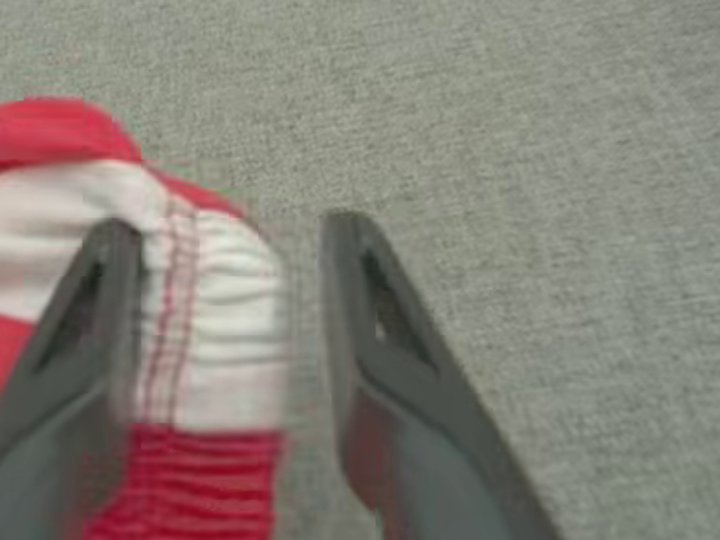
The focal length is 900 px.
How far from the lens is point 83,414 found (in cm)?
7.4

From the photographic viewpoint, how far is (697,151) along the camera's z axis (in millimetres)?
169

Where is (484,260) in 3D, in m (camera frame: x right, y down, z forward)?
(0.020, -0.002, 0.156)

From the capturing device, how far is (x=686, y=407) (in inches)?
5.38

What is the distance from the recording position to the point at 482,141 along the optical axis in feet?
0.575

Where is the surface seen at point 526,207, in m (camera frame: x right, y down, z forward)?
(0.028, -0.011, 0.163)

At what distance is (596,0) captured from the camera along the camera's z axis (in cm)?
20.3

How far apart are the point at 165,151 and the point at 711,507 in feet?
0.368

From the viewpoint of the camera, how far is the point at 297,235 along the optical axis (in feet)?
0.531

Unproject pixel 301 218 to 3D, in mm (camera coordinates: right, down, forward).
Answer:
(-11, -9, 165)

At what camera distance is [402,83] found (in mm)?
190

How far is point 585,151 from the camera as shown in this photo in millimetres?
171

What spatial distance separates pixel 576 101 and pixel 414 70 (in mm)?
33

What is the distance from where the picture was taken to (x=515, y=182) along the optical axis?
167 mm
